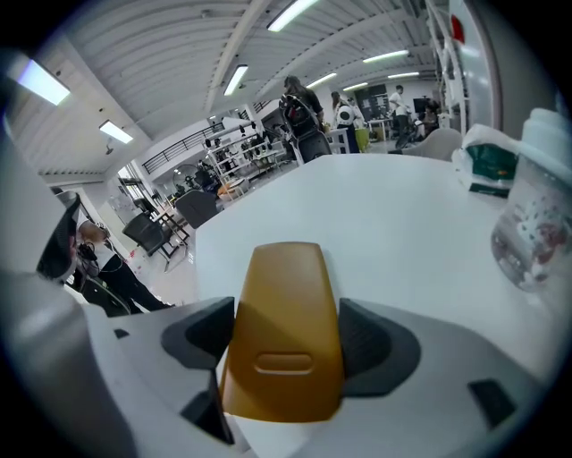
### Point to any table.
(x=383, y=205)

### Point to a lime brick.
I don't see a lime brick.

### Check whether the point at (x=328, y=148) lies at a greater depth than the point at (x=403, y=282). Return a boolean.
true

